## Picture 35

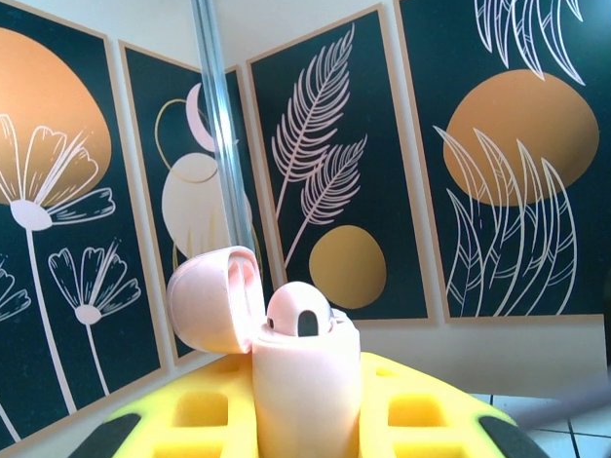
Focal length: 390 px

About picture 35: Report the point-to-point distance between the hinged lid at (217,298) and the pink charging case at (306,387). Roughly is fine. ~2 cm.
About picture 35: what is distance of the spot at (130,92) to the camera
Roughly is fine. ~73 cm.
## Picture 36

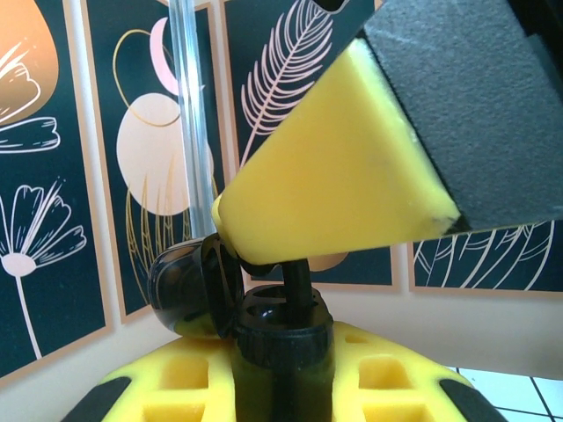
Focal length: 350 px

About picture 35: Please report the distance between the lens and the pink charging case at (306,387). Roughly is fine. ~6 cm.
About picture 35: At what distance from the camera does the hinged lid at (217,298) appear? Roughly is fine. ~7 cm.
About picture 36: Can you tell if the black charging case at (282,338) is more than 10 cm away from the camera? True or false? False.
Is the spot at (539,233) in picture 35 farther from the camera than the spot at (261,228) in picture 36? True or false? True.
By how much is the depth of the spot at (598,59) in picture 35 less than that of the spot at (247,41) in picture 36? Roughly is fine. 13 cm.
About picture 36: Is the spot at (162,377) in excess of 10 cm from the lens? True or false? False.
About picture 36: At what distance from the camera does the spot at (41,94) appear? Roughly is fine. ~49 cm.
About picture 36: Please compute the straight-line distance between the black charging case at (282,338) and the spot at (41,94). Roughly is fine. ~58 cm.
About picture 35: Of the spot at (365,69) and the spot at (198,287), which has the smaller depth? The spot at (198,287).
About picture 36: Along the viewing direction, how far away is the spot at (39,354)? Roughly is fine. ~47 cm.
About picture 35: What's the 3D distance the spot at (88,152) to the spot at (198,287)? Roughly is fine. ~68 cm.
